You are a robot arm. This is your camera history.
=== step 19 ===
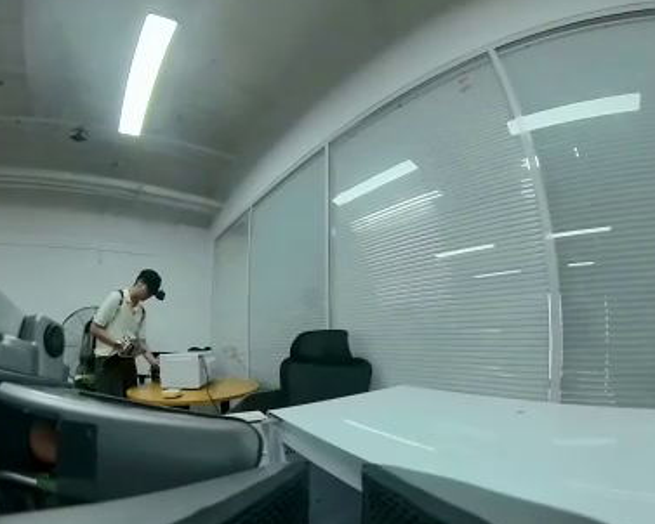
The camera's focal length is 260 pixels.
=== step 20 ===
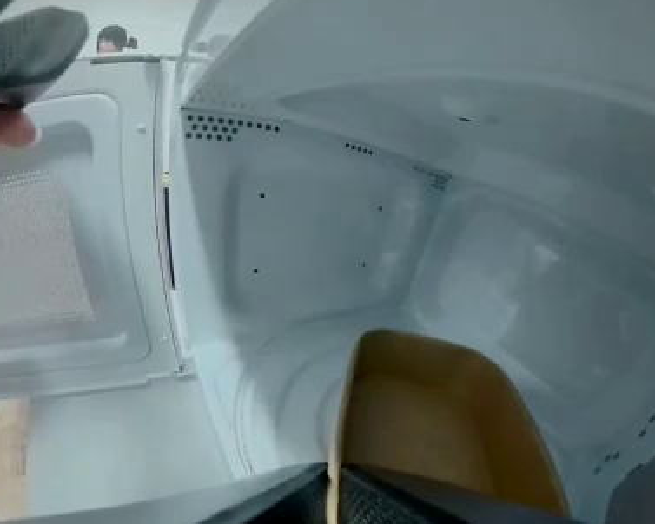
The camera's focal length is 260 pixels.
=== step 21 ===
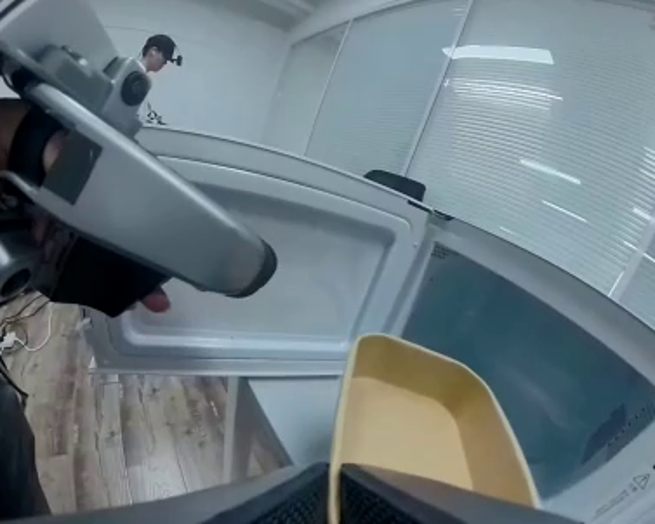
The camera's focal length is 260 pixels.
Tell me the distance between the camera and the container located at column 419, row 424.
Roughly 0.15m.

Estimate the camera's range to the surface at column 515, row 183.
Estimated at 0.92m.

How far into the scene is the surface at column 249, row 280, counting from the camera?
About 0.09m from the camera.

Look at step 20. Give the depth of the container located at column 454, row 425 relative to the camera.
Approximately 0.15m.

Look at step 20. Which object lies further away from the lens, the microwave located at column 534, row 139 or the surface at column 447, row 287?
The surface at column 447, row 287 is further away.

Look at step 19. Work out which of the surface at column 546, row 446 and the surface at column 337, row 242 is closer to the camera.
Looks like the surface at column 546, row 446.

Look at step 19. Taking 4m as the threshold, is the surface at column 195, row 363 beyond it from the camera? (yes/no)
No.

